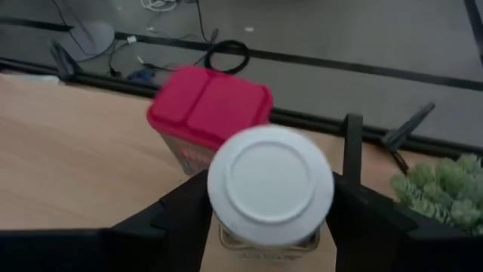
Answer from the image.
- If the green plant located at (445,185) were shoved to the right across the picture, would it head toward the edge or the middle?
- The edge.
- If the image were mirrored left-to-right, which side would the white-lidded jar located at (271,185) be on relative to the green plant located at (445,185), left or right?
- Right.
